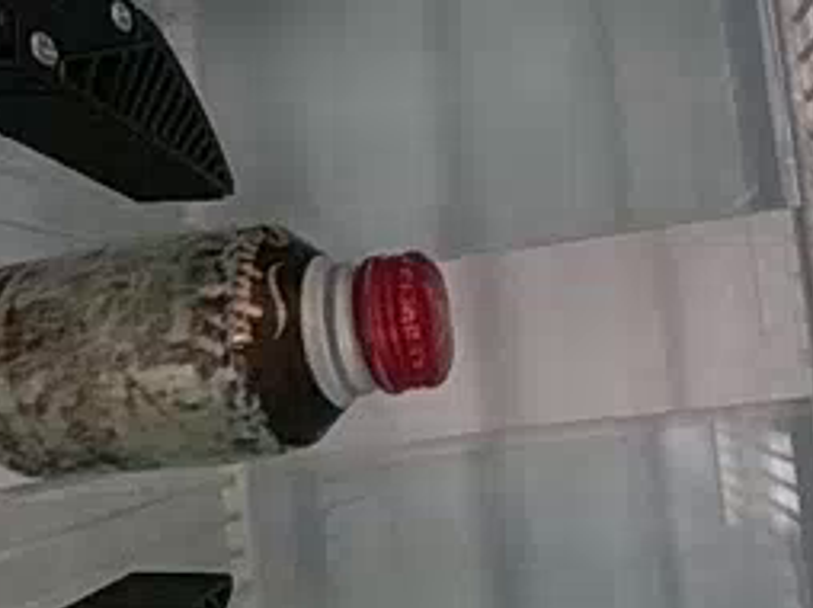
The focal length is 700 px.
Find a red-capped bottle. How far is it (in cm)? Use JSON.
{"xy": [184, 350], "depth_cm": 16.8}
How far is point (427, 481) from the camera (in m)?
0.349
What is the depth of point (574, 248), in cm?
31.6
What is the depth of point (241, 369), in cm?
16.9
